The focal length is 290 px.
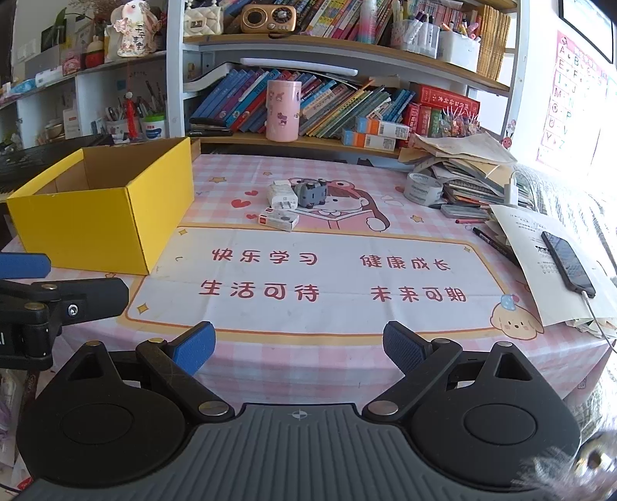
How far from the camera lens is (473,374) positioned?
73 millimetres

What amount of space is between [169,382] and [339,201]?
0.495 m

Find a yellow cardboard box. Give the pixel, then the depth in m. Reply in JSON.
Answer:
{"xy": [96, 216], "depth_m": 0.265}

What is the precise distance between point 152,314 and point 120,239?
96 millimetres

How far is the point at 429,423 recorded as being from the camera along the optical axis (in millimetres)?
48

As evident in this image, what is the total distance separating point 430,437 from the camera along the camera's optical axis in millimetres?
45

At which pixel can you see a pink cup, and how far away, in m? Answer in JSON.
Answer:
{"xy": [283, 111], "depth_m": 0.658}

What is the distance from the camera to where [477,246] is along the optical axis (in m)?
0.441

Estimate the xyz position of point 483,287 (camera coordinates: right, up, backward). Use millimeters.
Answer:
(268, -45, -352)

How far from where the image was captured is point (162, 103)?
80.5 cm

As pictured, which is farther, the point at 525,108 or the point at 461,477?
the point at 525,108

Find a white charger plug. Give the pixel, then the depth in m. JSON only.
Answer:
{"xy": [282, 196], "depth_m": 0.466}

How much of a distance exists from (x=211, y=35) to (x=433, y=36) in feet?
1.828

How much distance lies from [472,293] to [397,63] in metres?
0.671

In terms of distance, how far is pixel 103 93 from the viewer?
76.6cm

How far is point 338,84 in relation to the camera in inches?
27.15

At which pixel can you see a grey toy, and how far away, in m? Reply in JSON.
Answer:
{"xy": [311, 192], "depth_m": 0.479}

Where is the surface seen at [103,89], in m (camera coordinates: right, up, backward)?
(-0.727, 0.626, -0.755)

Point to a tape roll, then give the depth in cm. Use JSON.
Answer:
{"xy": [423, 188], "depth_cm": 53.9}

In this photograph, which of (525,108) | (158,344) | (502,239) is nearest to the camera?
(158,344)

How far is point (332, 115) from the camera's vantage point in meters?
0.730

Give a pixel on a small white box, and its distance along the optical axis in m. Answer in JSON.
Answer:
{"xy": [278, 220], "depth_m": 0.424}

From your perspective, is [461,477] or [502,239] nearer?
[461,477]
